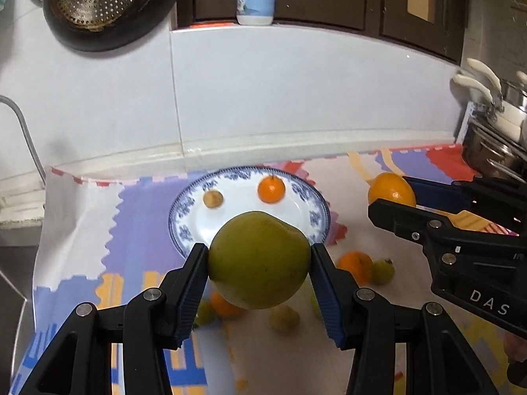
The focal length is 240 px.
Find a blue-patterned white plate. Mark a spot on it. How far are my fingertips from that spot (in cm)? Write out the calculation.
Where the fingertips would meet: at (258, 249), depth: about 13.1 cm
Blue-patterned white plate: at (303, 207), depth: about 34.2 cm
Ahead = object depth - fingertip depth = 34.2 - 13.1 = 21.1 cm
Right of the fingertips: about 6.5 cm
Down from the fingertips: about -0.4 cm
Total distance = sqrt(ahead^2 + right^2 + down^2) = sqrt(21.1^2 + 6.5^2 + (-0.4)^2) = 22.1 cm
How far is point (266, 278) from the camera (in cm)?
9.0
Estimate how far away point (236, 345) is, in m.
0.191
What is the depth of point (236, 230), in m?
0.100
